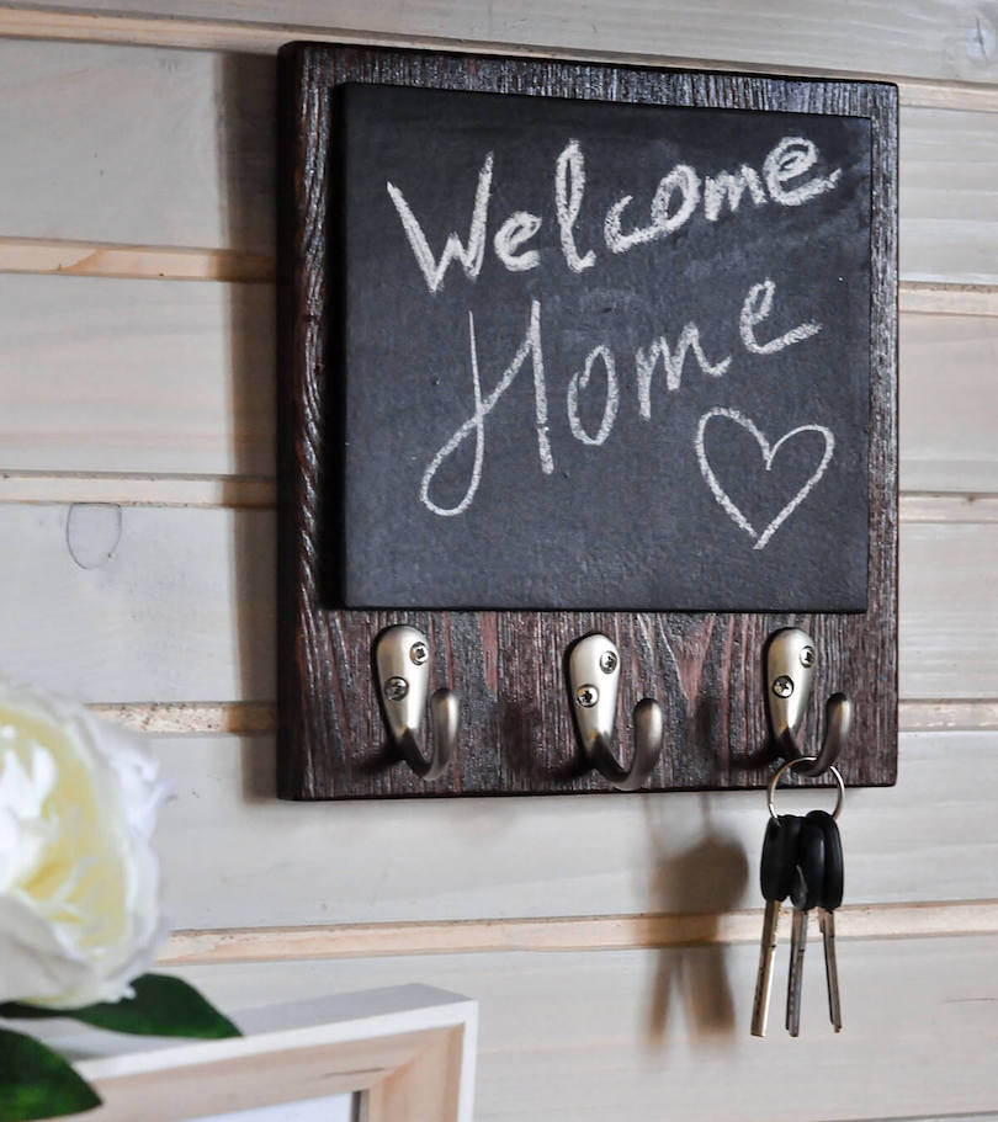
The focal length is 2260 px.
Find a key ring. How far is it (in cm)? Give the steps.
Position in the image: (789, 769)
Edge pixels: (766, 790), (844, 781)
Apparent size = √((844 − 766)² + (790 − 781)²) = 79 px
True size ≈ 2.6 cm
Depth = focal length × true size / apparent size = 2260 × 2.6 / 79 = 74.4 cm
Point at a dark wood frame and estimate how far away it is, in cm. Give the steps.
Position in the image: (536, 641)
Edge pixels: (481, 56), (598, 788)
Apparent size = √((598 − 481)² + (788 − 56)²) = 741 px
True size ≈ 23.8 cm
Depth = focal length × true size / apparent size = 2260 × 23.8 / 741 = 72.6 cm
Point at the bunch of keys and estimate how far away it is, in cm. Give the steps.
Position in the image: (806, 889)
Edge pixels: (791, 1035), (808, 756)
Apparent size = √((808 − 791)² + (1035 − 756)²) = 280 px
True size ≈ 9.0 cm
Depth = focal length × true size / apparent size = 2260 × 9.0 / 280 = 72.6 cm
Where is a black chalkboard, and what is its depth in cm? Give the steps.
Position in the image: (596, 354)
Edge pixels: (334, 287), (866, 424)
Apparent size = √((866 − 334)² + (424 − 287)²) = 549 px
True size ≈ 17.8 cm
Depth = focal length × true size / apparent size = 2260 × 17.8 / 549 = 73.3 cm
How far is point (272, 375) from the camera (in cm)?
72.9
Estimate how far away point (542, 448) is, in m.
0.726
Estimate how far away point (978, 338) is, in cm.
77.8
